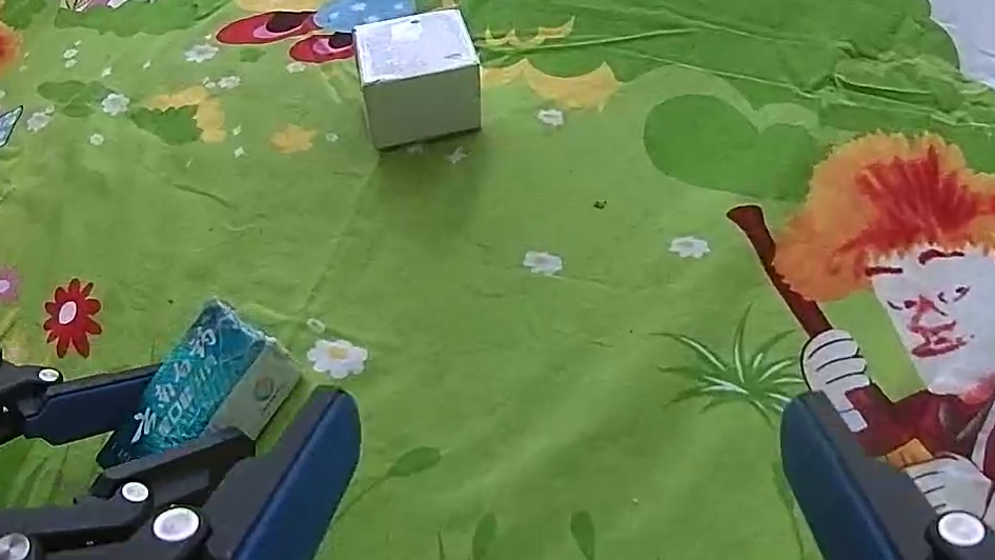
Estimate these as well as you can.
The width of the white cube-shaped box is 4.4 centimetres.
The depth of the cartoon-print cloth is 25.7 centimetres.
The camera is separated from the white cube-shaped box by 22.9 centimetres.
